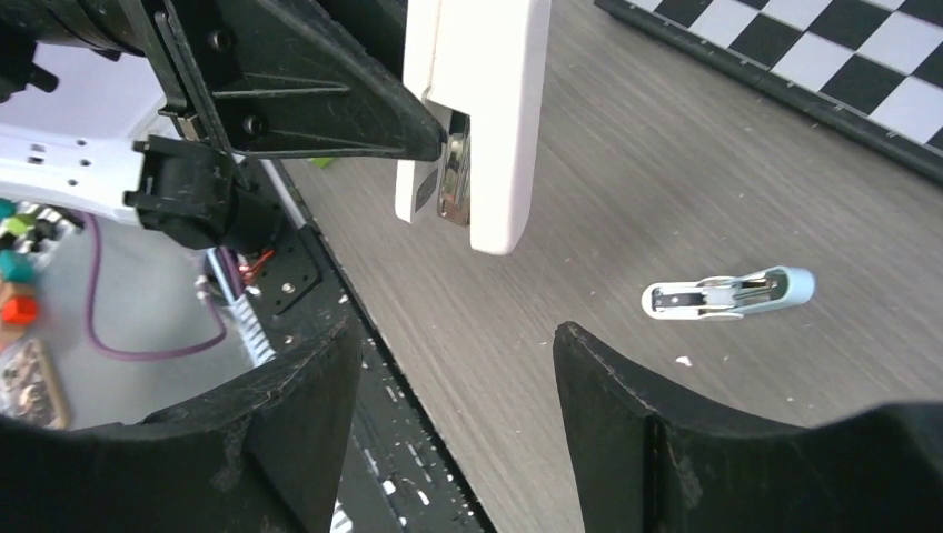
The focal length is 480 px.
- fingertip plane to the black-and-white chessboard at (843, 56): 9.6 inches.
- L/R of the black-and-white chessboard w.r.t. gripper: Right.
